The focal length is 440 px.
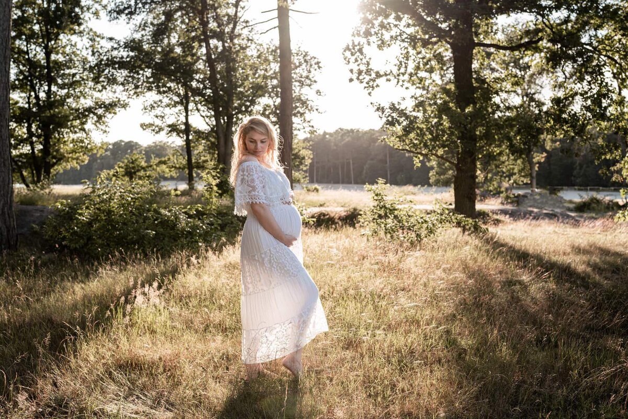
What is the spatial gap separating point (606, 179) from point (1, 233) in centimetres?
6970

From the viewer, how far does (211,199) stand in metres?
11.6

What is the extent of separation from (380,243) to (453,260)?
1472mm

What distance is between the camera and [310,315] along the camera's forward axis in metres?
3.64

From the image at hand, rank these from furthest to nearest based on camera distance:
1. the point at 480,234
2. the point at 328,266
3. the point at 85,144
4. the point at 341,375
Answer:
1. the point at 85,144
2. the point at 480,234
3. the point at 328,266
4. the point at 341,375

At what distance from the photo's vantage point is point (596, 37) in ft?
39.6

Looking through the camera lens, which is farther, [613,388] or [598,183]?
[598,183]

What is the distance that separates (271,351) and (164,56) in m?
17.5

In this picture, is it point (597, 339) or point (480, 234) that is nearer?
point (597, 339)

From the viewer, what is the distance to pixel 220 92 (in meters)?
18.8

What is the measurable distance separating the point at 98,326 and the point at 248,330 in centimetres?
209

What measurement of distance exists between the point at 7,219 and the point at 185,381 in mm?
7329

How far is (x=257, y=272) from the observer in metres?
3.64

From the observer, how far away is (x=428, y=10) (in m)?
11.1

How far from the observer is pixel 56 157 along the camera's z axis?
86.4ft

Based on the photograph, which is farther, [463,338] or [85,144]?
[85,144]

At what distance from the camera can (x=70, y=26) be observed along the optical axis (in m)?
22.3

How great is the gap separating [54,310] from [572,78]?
548 inches

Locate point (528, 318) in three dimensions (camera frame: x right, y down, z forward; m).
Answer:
(2.59, 1.32, 5.30)

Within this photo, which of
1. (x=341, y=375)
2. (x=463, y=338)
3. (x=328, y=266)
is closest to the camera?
(x=341, y=375)

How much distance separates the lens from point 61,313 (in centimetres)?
505

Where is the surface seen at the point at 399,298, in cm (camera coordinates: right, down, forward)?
(106, 111, 548)

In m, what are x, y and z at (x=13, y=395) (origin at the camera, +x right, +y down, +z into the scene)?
(-2.34, 1.45, 3.43)
